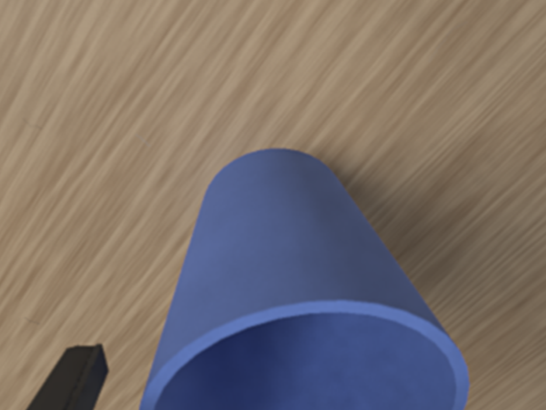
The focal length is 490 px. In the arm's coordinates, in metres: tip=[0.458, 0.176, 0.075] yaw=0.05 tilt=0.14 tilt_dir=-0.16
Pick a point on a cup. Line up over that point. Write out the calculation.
Cup: at (299, 372)
Going straight down, the gripper lands at: (294, 184)
Offset right in the image ≈ -0.004 m
Offset up in the image ≈ -0.042 m
Image right, in the arm's axes = (cos(yaw), sin(yaw)) = (cos(0.05), sin(0.05)) = (0.999, 0.050)
Image up, in the arm's axes = (-sin(yaw), cos(yaw)) = (-0.050, 0.999)
Move = offset right × image right + offset up × image up = -0.004 × (0.999, 0.050) + (-0.042) × (-0.050, 0.999) = (-0.002, -0.042) m
Target = tip + move = (0.458, 0.176) + (-0.002, -0.042) = (0.456, 0.134) m
Length of the move = √((-0.002)² + (-0.042)²) = 0.042 m
Lined up before moving (within 0.02 m)? 0.042 ≥ 0.02, so no
